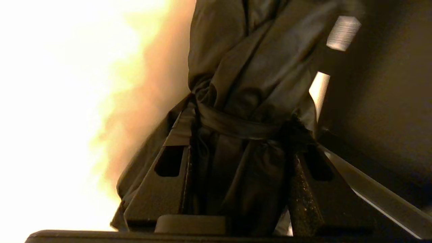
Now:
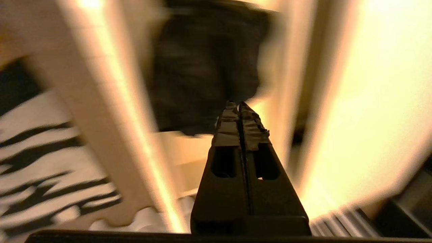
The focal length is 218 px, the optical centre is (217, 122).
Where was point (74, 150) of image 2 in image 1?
out of view
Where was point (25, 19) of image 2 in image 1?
out of view
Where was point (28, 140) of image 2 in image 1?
out of view
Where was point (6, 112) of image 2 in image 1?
out of view
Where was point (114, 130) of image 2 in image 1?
out of view
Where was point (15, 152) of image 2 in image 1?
out of view
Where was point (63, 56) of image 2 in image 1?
out of view
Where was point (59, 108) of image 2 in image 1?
out of view
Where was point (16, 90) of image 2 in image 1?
out of view
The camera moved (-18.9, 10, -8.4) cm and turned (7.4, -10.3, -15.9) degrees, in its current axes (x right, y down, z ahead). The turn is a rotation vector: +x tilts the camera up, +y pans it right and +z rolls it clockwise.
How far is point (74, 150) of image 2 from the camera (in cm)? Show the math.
Same point in image 1: out of view, so can't triangulate
Depth by eye ≈ 62.9 cm
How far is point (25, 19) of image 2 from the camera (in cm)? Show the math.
Same point in image 1: out of view, so can't triangulate
Depth by eye ≈ 43.8 cm
